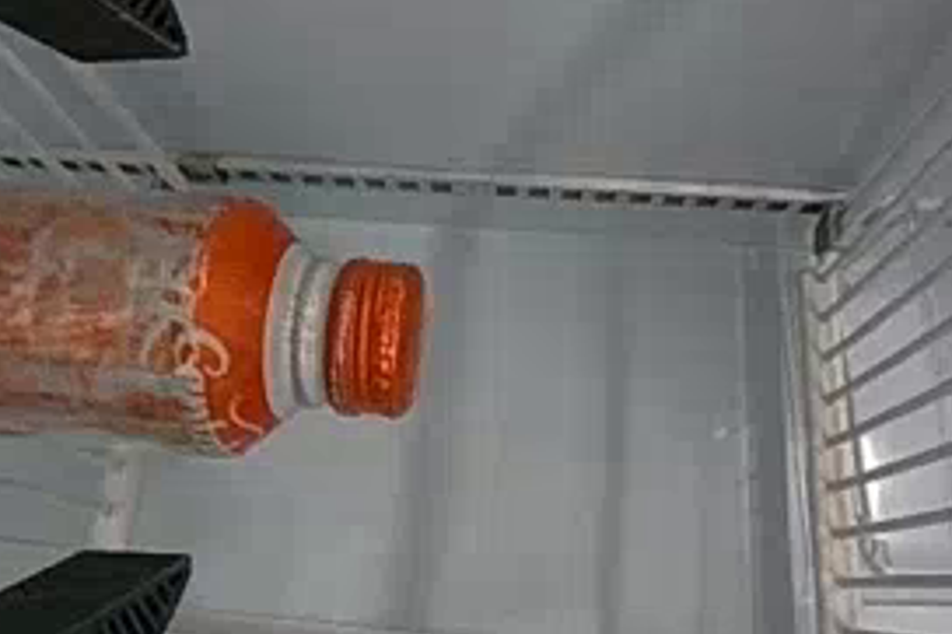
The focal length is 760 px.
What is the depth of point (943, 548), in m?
0.221
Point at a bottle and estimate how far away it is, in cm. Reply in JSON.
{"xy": [57, 309], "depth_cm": 16.0}
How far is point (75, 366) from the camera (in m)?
0.161
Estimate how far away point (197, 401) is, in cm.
16.2
